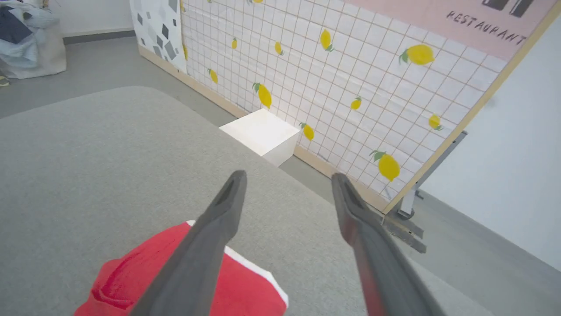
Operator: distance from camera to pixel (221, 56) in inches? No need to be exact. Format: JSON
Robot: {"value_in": 40}
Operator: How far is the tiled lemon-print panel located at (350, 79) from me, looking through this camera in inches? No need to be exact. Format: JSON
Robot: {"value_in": 28}
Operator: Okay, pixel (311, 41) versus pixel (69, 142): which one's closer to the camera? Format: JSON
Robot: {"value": "pixel (69, 142)"}
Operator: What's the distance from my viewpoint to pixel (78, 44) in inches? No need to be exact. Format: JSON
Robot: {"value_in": 60}
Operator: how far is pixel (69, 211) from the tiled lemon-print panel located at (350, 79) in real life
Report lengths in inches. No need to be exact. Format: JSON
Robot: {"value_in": 29}
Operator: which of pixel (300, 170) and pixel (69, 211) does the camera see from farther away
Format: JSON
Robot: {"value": "pixel (300, 170)"}
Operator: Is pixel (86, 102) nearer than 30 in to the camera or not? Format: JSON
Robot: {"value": true}
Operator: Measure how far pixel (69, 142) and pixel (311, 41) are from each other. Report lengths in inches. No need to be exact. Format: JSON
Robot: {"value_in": 28}
